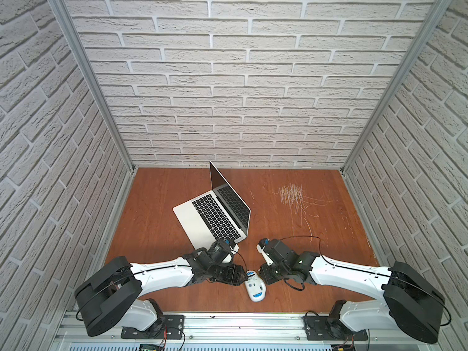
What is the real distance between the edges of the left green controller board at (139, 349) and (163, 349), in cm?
8.3
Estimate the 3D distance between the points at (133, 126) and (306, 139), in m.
0.85
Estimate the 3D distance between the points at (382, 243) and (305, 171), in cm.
48.5
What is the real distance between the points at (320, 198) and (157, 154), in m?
0.87
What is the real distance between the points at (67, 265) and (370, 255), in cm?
115.3
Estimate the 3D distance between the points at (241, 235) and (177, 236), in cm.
28.0
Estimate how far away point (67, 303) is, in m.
0.80
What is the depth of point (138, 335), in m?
0.73
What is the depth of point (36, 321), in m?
0.66
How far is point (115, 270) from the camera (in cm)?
45.9
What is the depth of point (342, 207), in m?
1.08
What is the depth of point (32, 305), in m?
0.65
